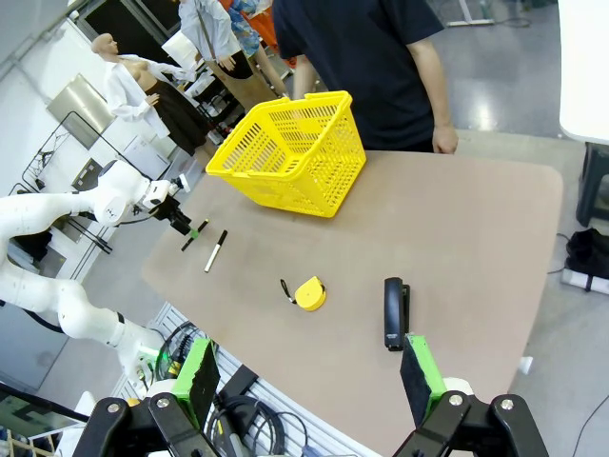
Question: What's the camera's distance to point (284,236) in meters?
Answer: around 0.845 m

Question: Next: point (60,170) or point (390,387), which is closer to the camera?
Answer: point (390,387)

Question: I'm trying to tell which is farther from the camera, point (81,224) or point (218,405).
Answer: point (81,224)

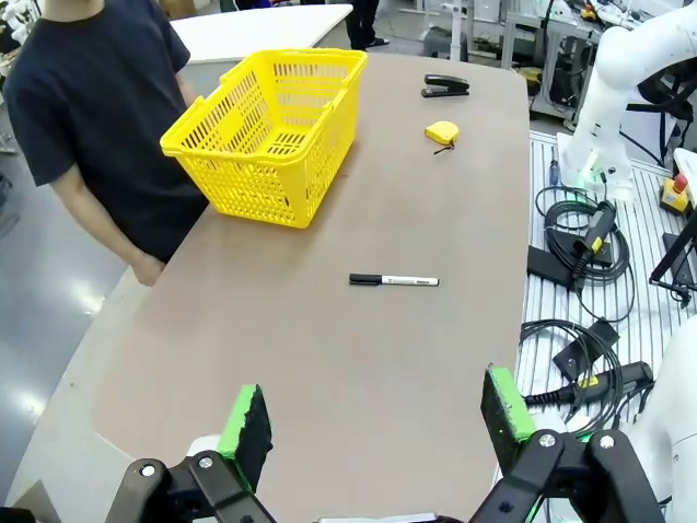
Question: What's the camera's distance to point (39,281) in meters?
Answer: around 1.898 m

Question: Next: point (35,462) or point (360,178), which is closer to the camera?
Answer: point (360,178)

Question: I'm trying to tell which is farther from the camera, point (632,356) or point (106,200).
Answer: point (106,200)

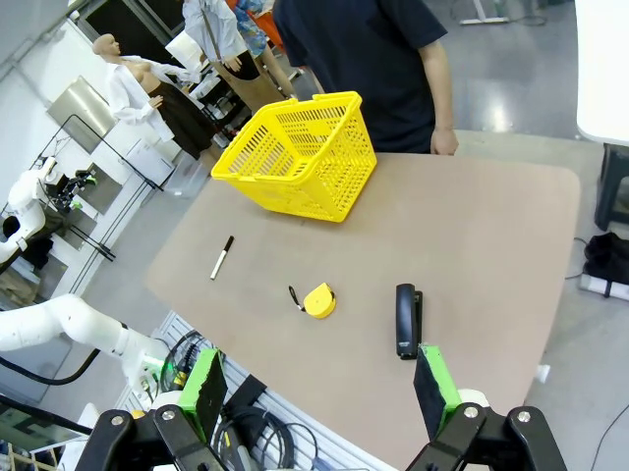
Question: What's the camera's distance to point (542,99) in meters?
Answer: around 1.845 m

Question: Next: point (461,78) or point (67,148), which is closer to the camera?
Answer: point (461,78)

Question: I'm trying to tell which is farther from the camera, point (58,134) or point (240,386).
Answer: point (58,134)

